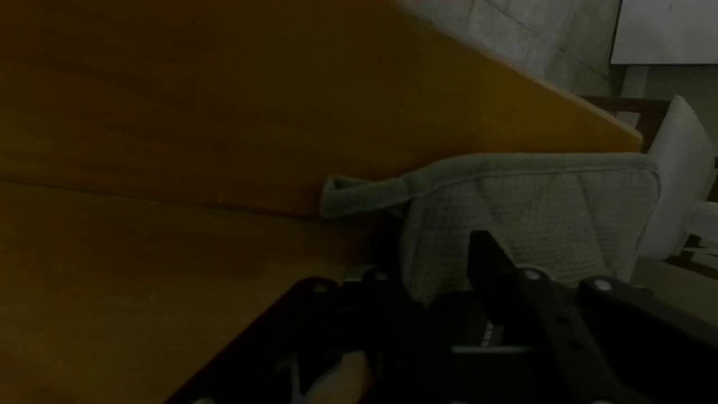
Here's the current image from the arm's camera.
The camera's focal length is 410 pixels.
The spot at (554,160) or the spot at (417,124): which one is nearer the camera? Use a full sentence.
Between the spot at (554,160) and the spot at (417,124), the one closer to the camera is the spot at (417,124).
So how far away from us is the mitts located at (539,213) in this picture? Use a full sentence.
The mitts located at (539,213) are at a depth of 0.199 metres.
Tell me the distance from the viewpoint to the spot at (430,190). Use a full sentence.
From where the picture was taken, the spot at (430,190) is about 0.163 metres away.
